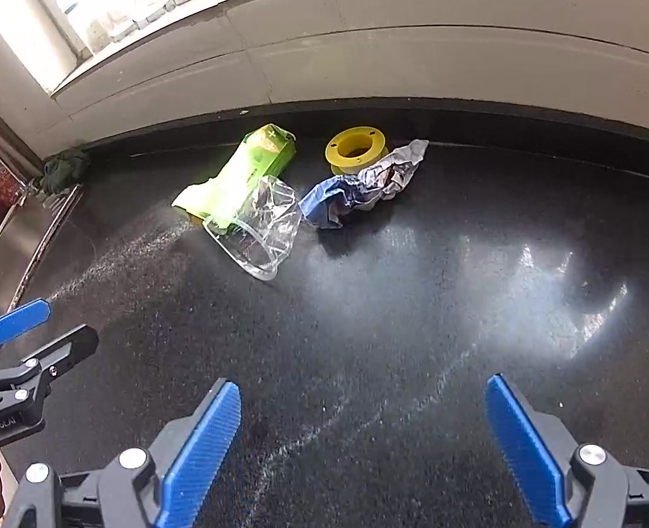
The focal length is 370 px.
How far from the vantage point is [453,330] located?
22.9 cm

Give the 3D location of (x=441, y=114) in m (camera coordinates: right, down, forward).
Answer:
(0.099, -0.133, 0.294)

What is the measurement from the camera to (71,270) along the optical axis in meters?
0.440

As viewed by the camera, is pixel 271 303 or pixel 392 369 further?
pixel 271 303

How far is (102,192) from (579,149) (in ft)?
2.113

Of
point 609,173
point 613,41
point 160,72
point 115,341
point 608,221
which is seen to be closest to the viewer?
point 613,41

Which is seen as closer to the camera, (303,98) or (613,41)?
(613,41)

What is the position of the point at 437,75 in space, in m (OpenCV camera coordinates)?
(0.092, -0.163, 0.276)

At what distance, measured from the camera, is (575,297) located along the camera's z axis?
20.9cm

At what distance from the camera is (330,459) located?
0.212m

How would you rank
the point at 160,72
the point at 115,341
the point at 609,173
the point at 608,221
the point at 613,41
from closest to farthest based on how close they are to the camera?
the point at 613,41 → the point at 608,221 → the point at 609,173 → the point at 115,341 → the point at 160,72

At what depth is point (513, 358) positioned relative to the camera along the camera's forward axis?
0.205m

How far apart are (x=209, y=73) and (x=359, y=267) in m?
0.281

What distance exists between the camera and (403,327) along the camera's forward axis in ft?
0.794

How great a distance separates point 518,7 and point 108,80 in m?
0.503

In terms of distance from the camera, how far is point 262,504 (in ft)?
0.682

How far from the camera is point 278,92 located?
362mm

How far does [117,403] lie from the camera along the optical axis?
11.48 inches

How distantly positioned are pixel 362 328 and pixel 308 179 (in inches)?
6.51

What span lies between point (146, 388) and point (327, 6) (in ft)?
1.178

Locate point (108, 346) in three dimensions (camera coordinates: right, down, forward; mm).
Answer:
(-228, 81, 334)

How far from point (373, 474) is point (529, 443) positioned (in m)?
0.149

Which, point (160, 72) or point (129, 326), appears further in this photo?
point (160, 72)
